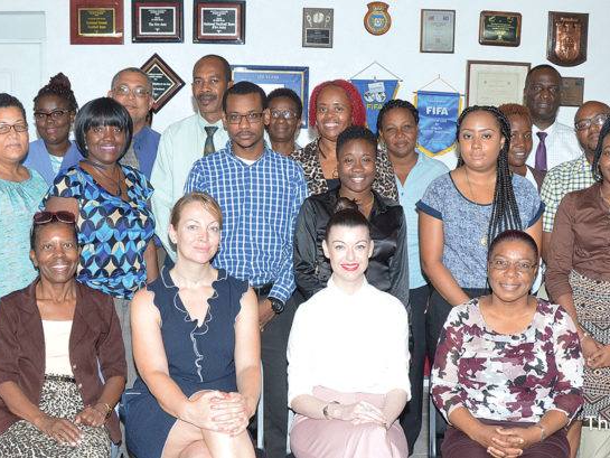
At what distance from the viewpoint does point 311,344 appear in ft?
8.93

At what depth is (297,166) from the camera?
10.8 feet

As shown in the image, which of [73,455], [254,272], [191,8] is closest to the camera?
[73,455]

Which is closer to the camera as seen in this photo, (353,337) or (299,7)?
(353,337)

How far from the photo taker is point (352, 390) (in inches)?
106

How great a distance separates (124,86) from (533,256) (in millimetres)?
2416

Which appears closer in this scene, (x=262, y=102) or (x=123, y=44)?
(x=262, y=102)

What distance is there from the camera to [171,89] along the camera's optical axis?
216 inches

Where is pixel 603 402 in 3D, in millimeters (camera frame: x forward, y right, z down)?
(3016, 1252, 729)

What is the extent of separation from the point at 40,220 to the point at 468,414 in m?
1.76

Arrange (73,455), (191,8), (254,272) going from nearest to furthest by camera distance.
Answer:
(73,455) < (254,272) < (191,8)

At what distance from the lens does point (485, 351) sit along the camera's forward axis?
2660 mm

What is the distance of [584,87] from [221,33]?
9.57 ft

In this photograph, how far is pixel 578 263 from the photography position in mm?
3063

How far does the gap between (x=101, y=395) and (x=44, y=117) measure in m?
1.77

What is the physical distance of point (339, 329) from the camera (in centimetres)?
272

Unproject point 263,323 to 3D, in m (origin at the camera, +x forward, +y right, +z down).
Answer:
(3.06, -0.18, 0.41)

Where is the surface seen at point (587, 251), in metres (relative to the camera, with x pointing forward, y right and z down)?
(3.04, 1.19, 0.09)

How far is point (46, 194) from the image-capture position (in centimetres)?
285

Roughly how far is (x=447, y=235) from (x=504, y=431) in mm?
939

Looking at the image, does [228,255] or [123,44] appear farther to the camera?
[123,44]

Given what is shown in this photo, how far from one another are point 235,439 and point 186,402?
0.22 meters

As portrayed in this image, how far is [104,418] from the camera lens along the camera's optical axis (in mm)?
2571
